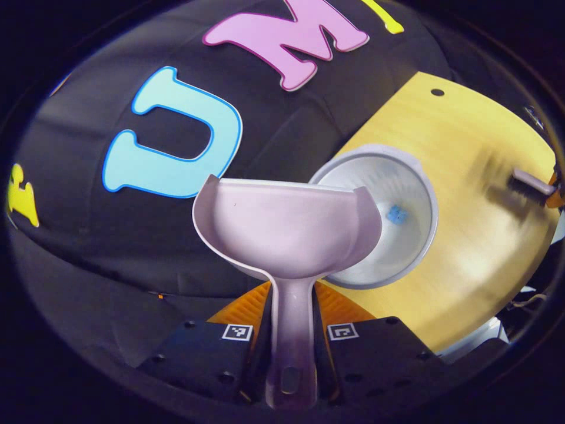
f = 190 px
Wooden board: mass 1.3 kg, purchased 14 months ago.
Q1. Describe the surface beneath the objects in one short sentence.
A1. A light wooden board rests on a black cloth.

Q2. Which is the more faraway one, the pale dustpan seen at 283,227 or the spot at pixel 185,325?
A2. the pale dustpan seen at 283,227

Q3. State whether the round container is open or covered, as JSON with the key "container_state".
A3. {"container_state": "open"}

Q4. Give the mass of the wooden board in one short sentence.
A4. The wooden board has a mass of 1.3 kg.

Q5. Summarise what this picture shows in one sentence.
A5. A gripper holds a pale pinkish scoop-like tool near a round container on a wooden board, with colourful letters on black cloth nearby.

